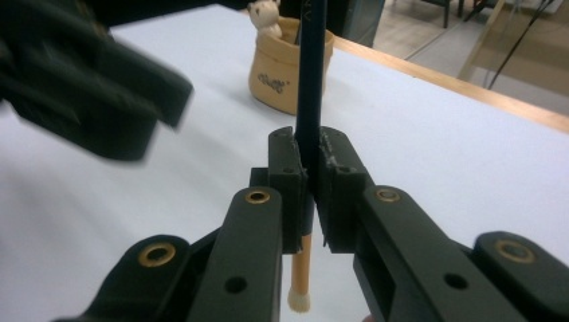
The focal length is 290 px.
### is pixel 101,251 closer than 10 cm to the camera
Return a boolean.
False

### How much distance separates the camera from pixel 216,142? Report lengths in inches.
10.8 in

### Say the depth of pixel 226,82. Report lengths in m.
0.358 m

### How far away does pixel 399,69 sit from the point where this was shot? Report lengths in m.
0.475 m

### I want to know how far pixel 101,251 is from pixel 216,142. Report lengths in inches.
5.0 in

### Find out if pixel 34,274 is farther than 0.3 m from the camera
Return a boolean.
False

